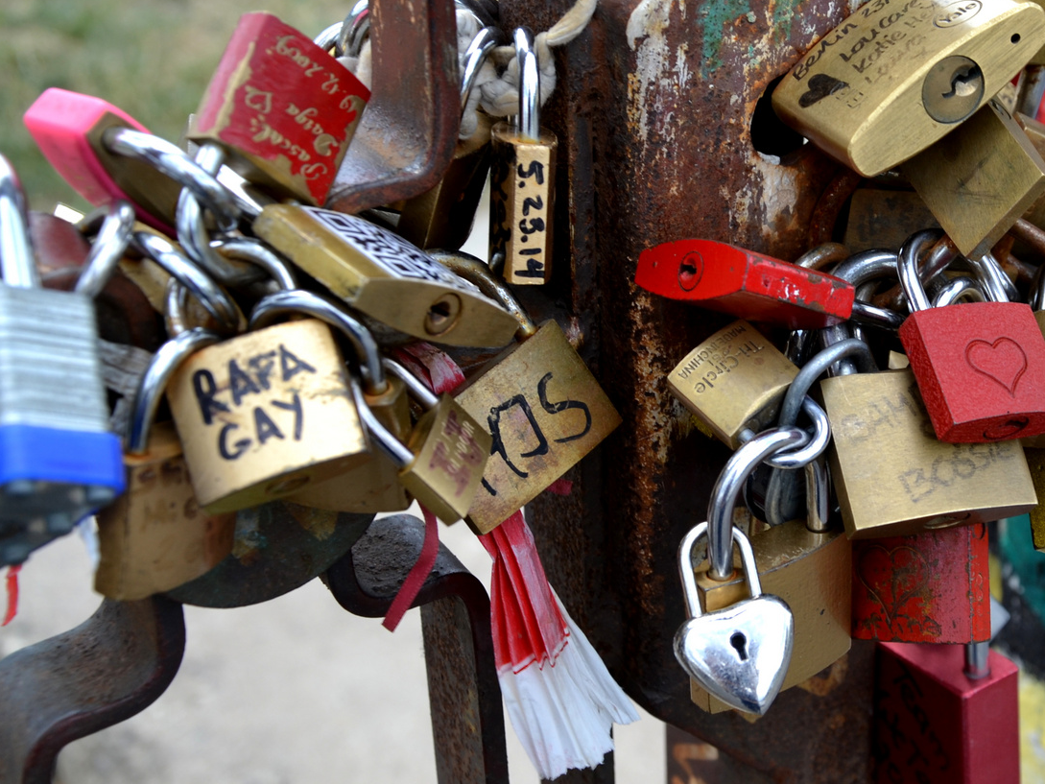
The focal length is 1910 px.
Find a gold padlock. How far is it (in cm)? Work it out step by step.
Pixel: (909, 68)
Edges: (795, 128), (1028, 2)
Size in the image = √((1028 − 795)² + (128 − 2)²) = 265 px
Physical size ≈ 6.2 cm
Distance from the camera = focal length × physical size / size in the image = 1910 × 6.2 / 265 = 44.7 cm
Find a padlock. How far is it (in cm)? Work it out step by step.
Pixel: (787, 558)
Edges: (781, 428), (794, 683)
Size in the image = √((794 − 781)² + (683 − 428)²) = 255 px
Physical size ≈ 6.1 cm
Distance from the camera = focal length × physical size / size in the image = 1910 × 6.1 / 255 = 45.7 cm
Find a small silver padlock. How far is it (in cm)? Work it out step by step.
Pixel: (735, 636)
Edges: (699, 525), (759, 713)
Size in the image = √((759 − 699)² + (713 − 525)²) = 197 px
Physical size ≈ 4.4 cm
Distance from the camera = focal length × physical size / size in the image = 1910 × 4.4 / 197 = 42.7 cm
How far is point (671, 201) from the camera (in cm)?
44.8
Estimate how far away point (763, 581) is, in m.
0.448
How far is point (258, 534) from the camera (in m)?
0.416
